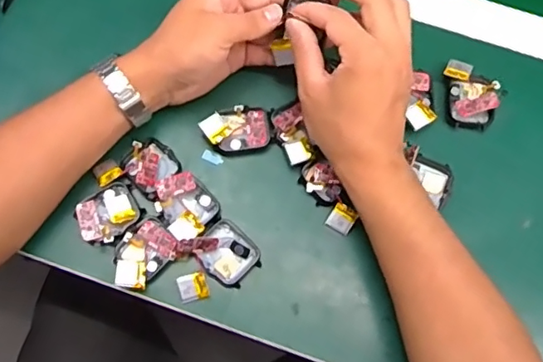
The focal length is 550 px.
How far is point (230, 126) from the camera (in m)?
0.43
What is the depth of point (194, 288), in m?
0.41
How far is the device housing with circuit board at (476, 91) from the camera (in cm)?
44.9
